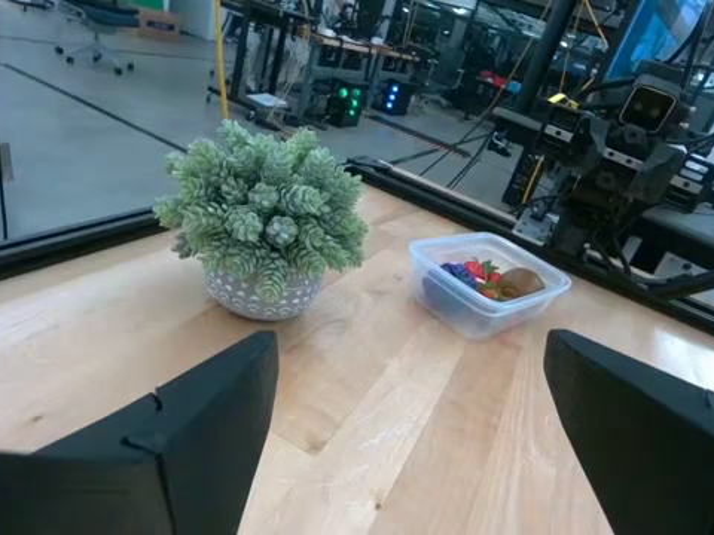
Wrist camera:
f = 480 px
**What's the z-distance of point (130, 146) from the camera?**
I'd say 2936mm.

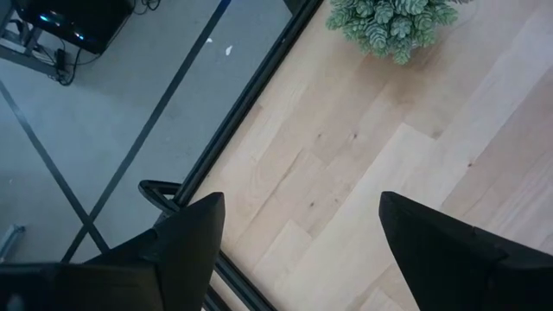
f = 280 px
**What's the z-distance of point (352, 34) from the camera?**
I'd say 313mm.

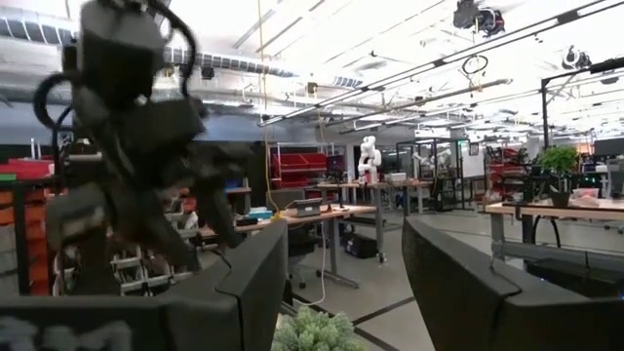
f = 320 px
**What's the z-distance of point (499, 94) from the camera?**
I'd say 5213mm.

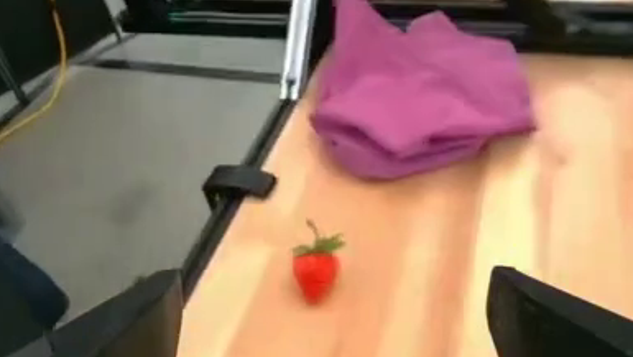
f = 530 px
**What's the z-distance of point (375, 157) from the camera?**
I'd say 434mm.

